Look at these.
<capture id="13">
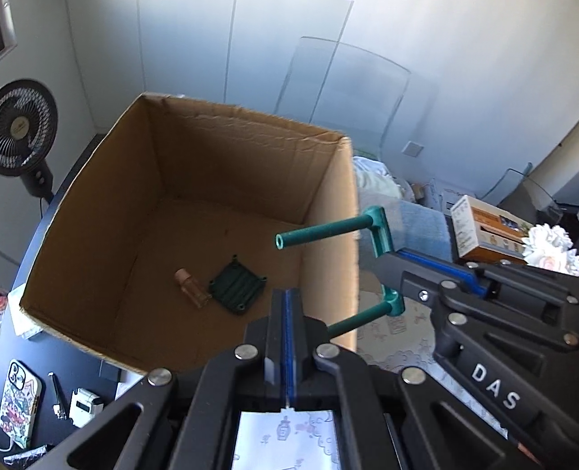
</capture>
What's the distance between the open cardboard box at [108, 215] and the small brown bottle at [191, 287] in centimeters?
About 15.5 cm apart.
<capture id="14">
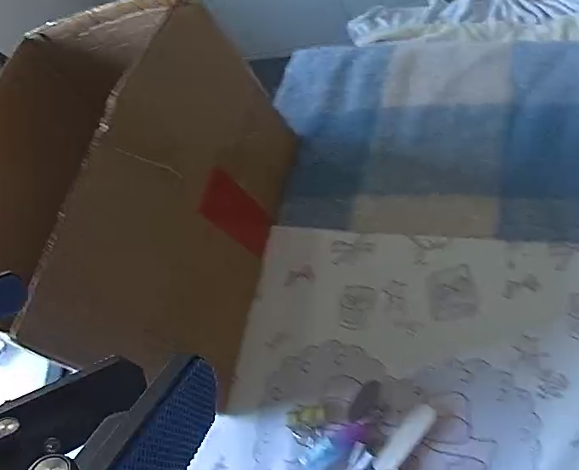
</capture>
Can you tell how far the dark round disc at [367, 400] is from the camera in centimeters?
39.2 cm or so.
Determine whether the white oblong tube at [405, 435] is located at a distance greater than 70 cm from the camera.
no
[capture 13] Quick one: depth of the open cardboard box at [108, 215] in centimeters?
28.0 cm.
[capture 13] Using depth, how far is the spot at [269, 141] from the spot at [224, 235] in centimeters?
About 17.6 cm.
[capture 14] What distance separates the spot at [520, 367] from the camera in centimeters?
It's 34.8 cm away.
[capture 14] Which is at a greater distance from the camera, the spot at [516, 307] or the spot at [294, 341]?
The spot at [294, 341], I'd say.
